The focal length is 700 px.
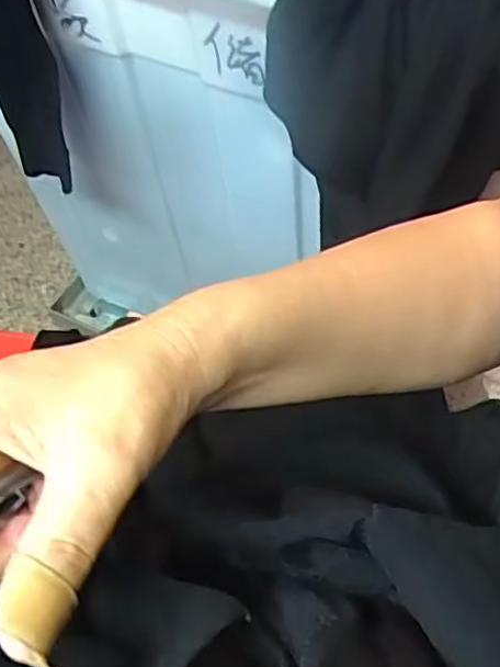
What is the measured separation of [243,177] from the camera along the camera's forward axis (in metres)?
0.738

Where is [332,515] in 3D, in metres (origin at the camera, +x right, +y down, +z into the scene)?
(0.030, 0.065, 0.247)

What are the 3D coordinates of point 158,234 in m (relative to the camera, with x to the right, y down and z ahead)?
(-0.121, -0.130, 0.962)

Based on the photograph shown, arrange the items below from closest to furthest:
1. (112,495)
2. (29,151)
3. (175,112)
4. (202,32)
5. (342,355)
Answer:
(112,495) < (342,355) < (202,32) < (175,112) < (29,151)

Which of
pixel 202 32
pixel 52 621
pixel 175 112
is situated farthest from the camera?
pixel 175 112

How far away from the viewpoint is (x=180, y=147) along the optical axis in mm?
734

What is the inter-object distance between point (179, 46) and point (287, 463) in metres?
0.449

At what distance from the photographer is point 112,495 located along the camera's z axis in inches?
8.23

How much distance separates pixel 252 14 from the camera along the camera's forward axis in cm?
55.4

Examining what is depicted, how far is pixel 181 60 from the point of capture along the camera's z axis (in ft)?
2.147

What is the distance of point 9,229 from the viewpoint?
5.054ft

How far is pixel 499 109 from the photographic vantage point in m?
0.447

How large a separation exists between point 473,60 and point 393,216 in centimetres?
11.2

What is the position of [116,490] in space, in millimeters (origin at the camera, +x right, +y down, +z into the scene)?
(-40, 48, 210)

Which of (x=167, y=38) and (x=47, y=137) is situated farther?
(x=47, y=137)

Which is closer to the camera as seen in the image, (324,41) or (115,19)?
(324,41)

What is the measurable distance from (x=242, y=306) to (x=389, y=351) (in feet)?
0.295

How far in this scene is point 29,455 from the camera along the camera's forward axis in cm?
21.9

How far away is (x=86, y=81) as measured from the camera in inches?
29.46

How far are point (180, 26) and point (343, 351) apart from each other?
1.390 ft

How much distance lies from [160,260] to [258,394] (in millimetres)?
743

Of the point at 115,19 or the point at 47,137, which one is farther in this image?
the point at 47,137

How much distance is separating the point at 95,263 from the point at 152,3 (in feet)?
1.655
